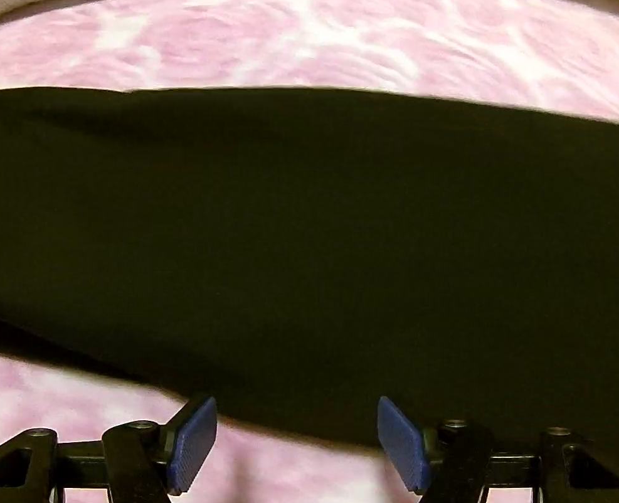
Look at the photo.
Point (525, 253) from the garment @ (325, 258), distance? It comes to 11.2 cm.
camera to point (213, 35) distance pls Its depth is about 37.1 cm.
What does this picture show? A large piece of black cloth lies across a pink and white patterned surface, with two blue-tipped gripper fingers at the bottom edge.
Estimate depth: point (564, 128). Around 28.7 cm.
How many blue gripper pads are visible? Two pads
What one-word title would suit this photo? Fabric
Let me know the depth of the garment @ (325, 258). 23.7 cm, roughly.
